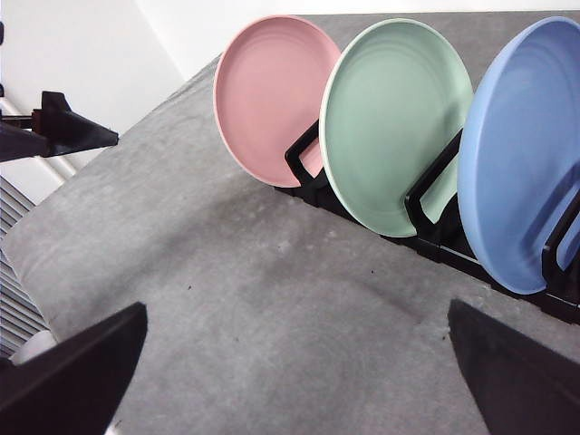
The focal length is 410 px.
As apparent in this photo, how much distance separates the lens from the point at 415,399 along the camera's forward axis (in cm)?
32.6

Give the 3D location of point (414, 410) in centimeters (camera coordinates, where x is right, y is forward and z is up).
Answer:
(9.2, 32.1, -15.2)

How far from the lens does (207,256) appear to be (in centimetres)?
53.2

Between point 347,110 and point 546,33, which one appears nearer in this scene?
point 546,33

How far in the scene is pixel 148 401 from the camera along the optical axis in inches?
16.38

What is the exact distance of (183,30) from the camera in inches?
55.98

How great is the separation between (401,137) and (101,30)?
1373 mm

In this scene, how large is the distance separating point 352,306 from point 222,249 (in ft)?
0.671

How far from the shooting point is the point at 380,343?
1.199ft

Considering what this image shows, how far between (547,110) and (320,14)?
2.361ft

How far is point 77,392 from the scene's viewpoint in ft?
0.296

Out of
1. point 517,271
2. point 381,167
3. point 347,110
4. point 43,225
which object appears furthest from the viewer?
point 43,225

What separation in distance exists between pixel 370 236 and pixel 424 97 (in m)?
0.156

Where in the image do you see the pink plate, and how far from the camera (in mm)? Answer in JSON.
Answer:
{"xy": [272, 91], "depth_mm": 511}

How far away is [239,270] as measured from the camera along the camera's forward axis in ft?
1.613

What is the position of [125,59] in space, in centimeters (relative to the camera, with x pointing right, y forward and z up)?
(-62.2, 148.8, 56.9)

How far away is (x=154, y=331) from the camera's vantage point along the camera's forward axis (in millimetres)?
477

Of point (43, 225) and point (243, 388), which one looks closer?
point (243, 388)
